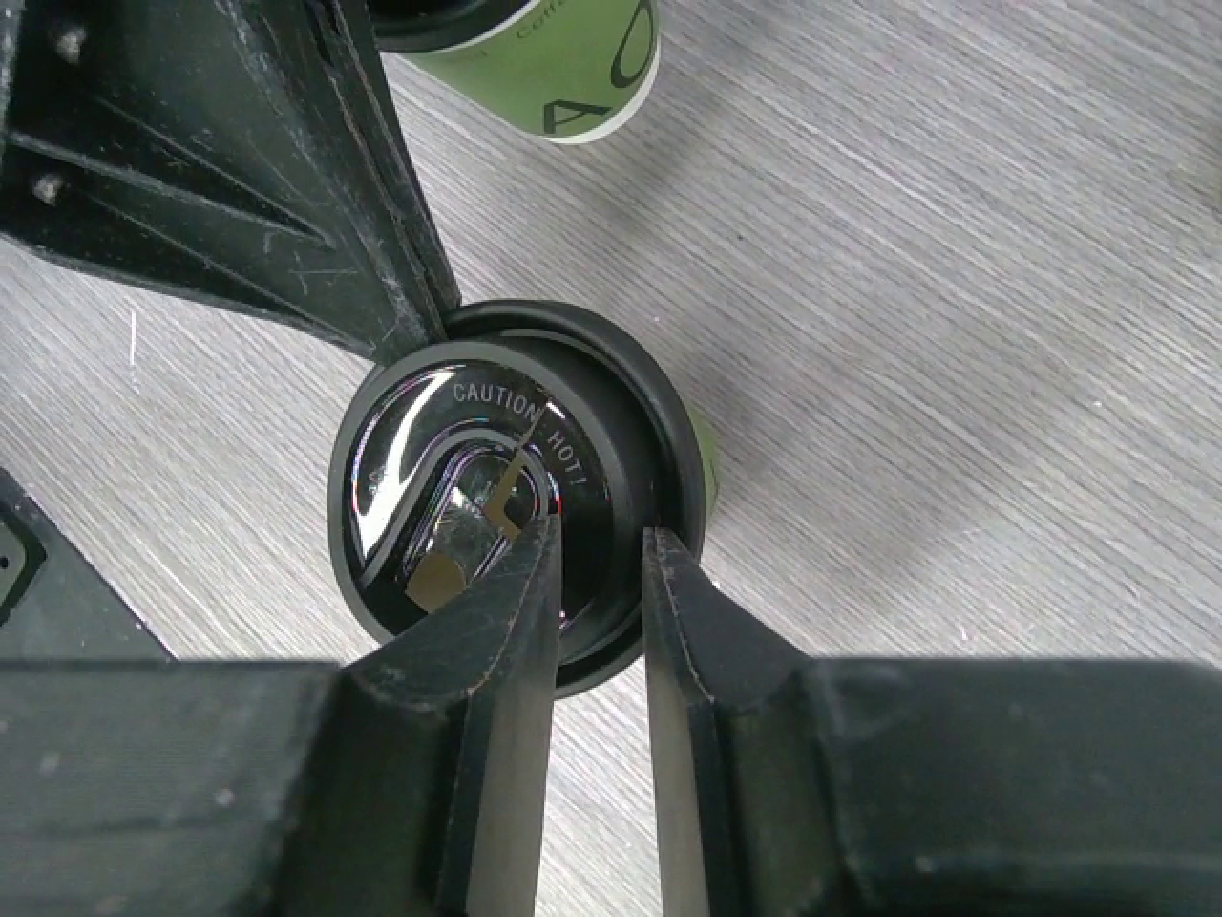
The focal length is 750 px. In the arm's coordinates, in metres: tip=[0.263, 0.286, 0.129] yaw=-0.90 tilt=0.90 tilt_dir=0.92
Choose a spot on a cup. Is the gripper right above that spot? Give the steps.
Cup: pixel (562, 67)
Where the gripper would land: (599, 548)
Gap right in the image ≈ -0.030 m
Gap up in the image ≈ 0.125 m
Image right, in the arm's axes = (cos(yaw), sin(yaw)) = (cos(-0.90), sin(-0.90)) = (0.622, -0.783)
Image up, in the arm's axes = (-sin(yaw), cos(yaw)) = (0.783, 0.622)
Move = gap right × image right + gap up × image up = -0.030 × (0.622, -0.783) + 0.125 × (0.783, 0.622) = (0.079, 0.101) m
Target = tip + move = (0.263, 0.286) + (0.079, 0.101) = (0.342, 0.387) m
Length of the move = √(0.079² + 0.101²) = 0.128 m
Lined up (within 0.02 m)? 0.128 ≥ 0.02, so no
